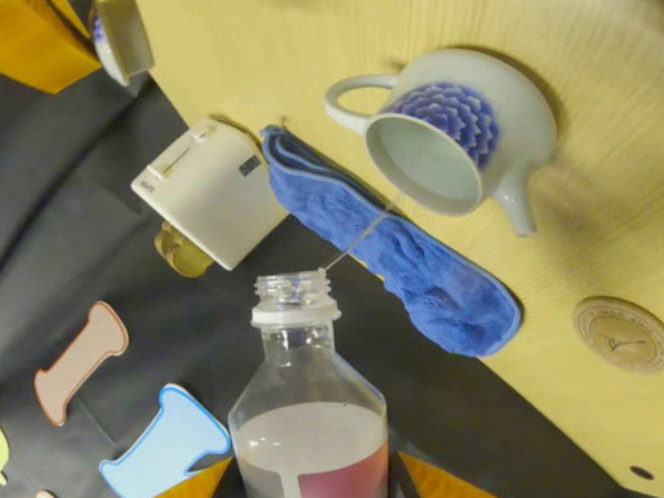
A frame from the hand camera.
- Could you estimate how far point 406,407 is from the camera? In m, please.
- Its depth is about 0.456 meters.
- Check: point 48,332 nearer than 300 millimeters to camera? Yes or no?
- no
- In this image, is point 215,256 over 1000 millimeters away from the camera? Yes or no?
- no
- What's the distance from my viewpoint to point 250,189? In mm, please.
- It's about 466 millimeters away.
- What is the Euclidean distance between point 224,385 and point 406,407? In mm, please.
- They're about 277 millimeters apart.
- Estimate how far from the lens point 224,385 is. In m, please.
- It's 0.480 meters away.
